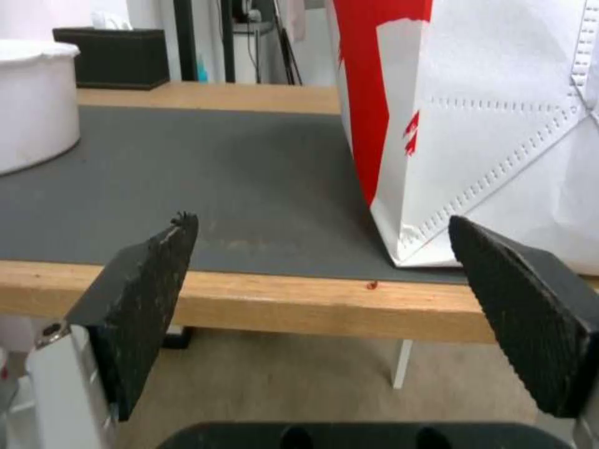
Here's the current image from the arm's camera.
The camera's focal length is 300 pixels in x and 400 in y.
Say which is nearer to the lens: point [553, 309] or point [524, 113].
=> Should be point [553, 309].
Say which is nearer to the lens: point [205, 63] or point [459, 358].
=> Should be point [459, 358].
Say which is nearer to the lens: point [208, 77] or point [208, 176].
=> Should be point [208, 176].
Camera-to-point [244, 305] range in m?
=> Roughly 0.247 metres from the viewpoint.
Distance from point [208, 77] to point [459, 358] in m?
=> Roughly 1.383 metres in a straight line.
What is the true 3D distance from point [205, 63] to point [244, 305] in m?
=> It comes to 1.299 metres.
